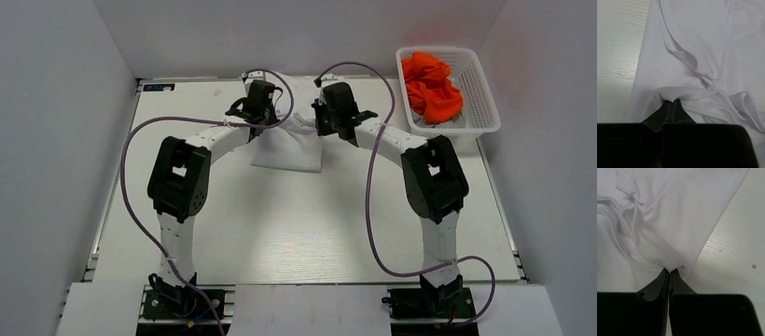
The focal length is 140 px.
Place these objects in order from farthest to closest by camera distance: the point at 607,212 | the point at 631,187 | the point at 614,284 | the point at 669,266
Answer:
the point at 614,284 > the point at 631,187 > the point at 607,212 > the point at 669,266

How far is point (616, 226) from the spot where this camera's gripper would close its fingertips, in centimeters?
8.1

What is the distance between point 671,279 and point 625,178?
0.178 m

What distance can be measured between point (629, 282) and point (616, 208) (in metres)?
0.120

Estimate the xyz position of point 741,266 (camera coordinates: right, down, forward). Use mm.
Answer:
(91, 21, 208)

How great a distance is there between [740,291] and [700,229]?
112mm

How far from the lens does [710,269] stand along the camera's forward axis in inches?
8.33

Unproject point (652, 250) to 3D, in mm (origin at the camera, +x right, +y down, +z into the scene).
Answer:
(-28, -2, 134)

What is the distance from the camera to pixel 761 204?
0.681 feet

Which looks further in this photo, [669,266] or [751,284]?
[751,284]

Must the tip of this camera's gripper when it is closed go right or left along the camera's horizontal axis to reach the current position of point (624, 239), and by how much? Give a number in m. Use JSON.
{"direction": "left", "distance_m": 0.057}

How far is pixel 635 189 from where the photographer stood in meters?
0.204

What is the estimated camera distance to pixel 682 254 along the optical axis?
8.45 inches

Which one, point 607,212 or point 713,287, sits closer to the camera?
point 607,212

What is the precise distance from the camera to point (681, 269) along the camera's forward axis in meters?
0.214

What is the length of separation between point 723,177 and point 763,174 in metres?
0.059

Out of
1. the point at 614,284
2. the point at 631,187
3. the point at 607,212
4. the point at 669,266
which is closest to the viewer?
the point at 669,266

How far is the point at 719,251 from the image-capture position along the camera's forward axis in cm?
21.1

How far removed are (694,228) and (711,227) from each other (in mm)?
26

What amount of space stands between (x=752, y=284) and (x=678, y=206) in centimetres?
16.4

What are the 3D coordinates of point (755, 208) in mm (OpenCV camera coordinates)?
(111, -65, 208)

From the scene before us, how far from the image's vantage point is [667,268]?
0.435 ft

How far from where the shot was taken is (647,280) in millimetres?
218

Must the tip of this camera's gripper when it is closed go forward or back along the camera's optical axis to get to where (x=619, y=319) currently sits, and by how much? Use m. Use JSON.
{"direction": "back", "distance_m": 0.119}

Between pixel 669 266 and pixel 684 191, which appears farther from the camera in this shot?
pixel 684 191

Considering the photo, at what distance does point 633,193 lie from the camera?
204 millimetres

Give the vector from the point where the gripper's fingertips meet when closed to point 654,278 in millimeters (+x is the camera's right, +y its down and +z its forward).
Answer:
(-32, 23, 69)
